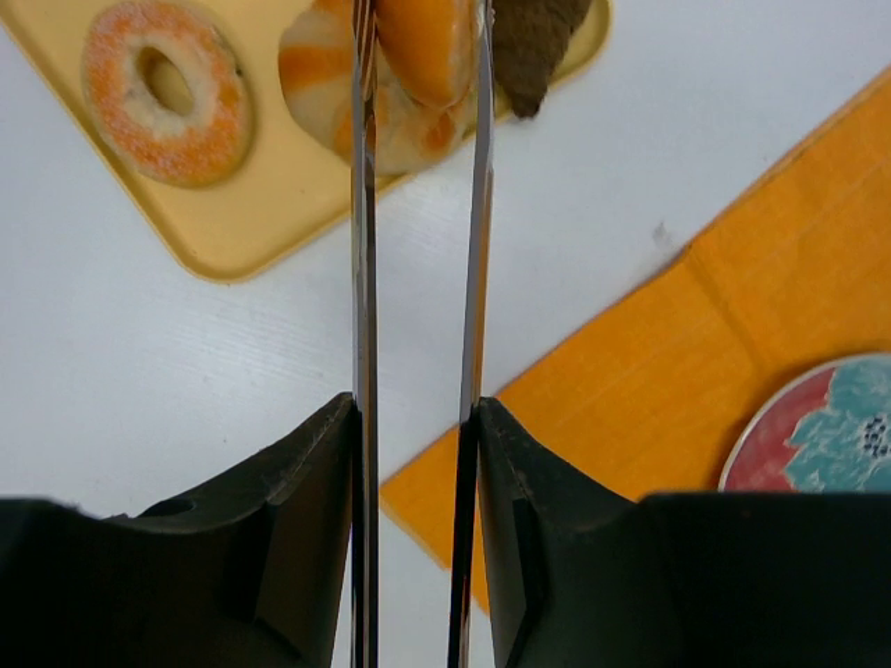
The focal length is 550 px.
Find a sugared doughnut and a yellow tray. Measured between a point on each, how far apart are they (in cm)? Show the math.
Sugared doughnut: pixel (190, 149), depth: about 29.3 cm
Yellow tray: pixel (227, 230), depth: about 33.6 cm
Offset across the image: about 3.5 cm
Depth offset = 33.6 - 29.3 = 4.3 cm
Distance = sqrt(offset across the image^2 + depth offset^2) = sqrt(3.5^2 + 4.3^2) = 5.5 cm
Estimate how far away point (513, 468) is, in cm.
9.2
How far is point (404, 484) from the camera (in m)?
0.386
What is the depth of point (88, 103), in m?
0.289
